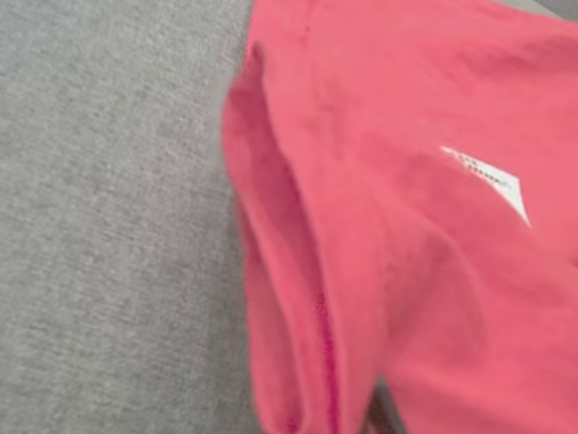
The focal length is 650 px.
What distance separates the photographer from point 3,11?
0.167 meters

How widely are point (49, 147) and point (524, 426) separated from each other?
11.6 cm

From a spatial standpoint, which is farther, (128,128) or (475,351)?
(128,128)

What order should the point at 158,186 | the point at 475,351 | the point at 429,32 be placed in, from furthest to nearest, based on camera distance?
the point at 429,32 > the point at 158,186 > the point at 475,351

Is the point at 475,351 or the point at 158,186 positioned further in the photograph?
the point at 158,186

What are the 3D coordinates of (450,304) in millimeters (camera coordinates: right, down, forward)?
(33, 17, 128)

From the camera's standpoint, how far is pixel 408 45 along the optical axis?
229 millimetres

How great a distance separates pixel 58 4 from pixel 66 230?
0.069 meters

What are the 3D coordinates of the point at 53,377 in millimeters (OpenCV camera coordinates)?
(-44, 30, 119)

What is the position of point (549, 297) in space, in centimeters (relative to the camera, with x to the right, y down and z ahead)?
(5.8, 1.8, 14.0)

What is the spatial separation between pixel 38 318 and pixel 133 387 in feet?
0.073

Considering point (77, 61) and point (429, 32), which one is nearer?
point (77, 61)

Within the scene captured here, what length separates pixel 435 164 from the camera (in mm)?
149

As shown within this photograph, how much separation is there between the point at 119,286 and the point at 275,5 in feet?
0.354

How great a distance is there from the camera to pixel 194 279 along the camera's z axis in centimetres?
14.3

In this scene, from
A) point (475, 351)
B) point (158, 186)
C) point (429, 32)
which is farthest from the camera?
point (429, 32)

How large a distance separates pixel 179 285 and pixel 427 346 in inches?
2.15

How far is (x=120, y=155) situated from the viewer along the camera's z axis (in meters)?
0.155

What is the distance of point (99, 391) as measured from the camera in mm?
121

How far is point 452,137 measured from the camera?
0.672ft

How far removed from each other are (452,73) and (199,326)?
0.141 meters

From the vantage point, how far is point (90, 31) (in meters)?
0.175

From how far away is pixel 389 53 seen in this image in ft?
0.727
